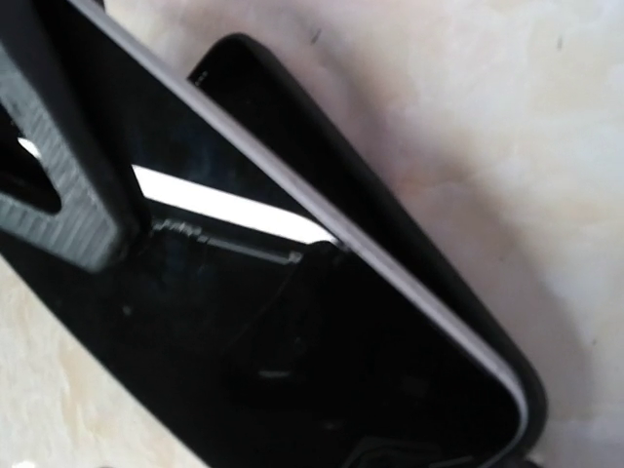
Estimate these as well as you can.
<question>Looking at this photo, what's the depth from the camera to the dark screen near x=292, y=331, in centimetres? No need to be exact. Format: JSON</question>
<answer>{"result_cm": 10}</answer>
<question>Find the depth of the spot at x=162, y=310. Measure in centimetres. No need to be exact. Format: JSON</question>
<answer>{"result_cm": 10}</answer>
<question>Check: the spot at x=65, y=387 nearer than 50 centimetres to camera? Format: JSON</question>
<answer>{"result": true}</answer>
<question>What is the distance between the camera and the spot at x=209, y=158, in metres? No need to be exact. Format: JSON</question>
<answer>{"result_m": 0.09}</answer>
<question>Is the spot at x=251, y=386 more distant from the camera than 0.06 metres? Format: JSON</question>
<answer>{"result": true}</answer>
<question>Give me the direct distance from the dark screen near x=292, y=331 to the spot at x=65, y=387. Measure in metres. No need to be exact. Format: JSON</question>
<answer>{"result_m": 0.17}</answer>
